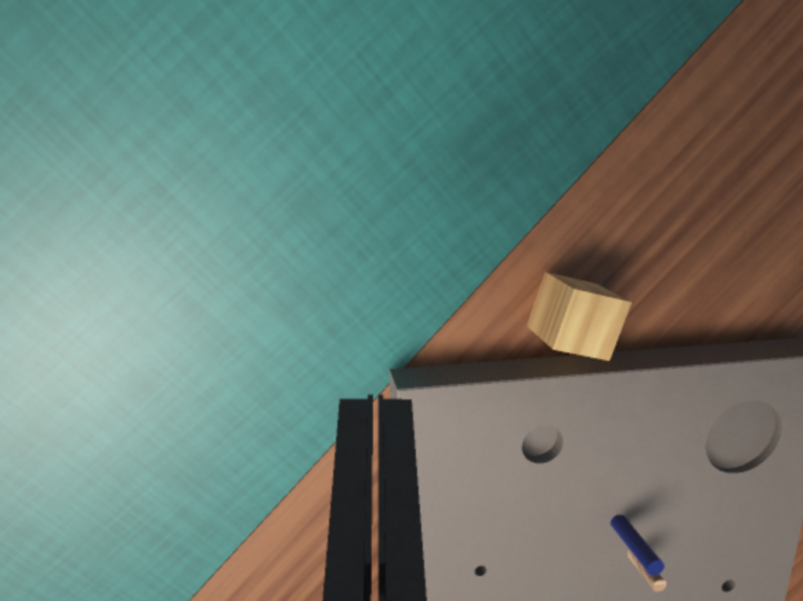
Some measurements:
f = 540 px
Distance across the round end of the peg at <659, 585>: 0.2 inches
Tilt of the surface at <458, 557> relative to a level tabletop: 0 degrees
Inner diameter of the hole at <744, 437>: 1.2 inches
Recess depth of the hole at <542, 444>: 0.2 inches
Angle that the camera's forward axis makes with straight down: 21 degrees
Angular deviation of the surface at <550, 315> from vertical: 0 degrees
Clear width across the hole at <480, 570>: 0.2 inches
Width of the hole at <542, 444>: 0.6 inches
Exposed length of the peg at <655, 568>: 0.9 inches
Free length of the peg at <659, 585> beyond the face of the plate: 0.6 inches
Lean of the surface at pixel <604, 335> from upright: 90 degrees
